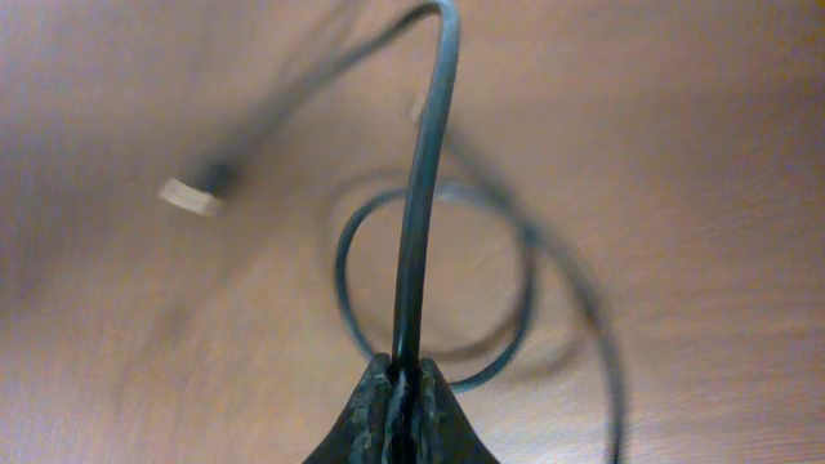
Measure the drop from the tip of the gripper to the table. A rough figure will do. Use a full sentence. The tool tip's height over the table is 108 millimetres.
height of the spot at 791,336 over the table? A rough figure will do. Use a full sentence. Relative to the table, the height of the spot at 791,336 is 0 millimetres.
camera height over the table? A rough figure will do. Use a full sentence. The lens's height over the table is 207 millimetres.
